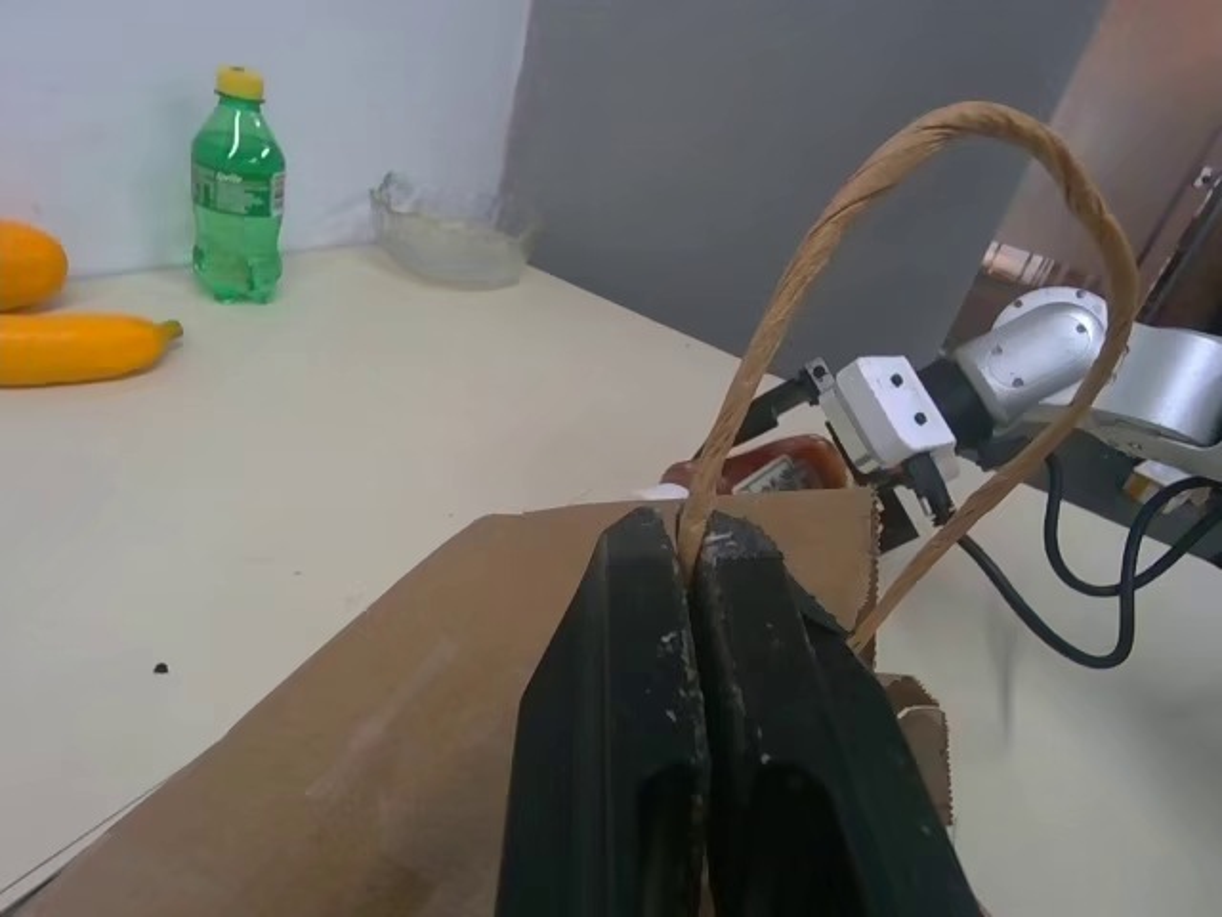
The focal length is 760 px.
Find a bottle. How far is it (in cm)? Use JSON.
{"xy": [235, 151], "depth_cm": 52.2}
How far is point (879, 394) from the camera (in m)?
0.34
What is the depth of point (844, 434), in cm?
35.2
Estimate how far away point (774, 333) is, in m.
0.10
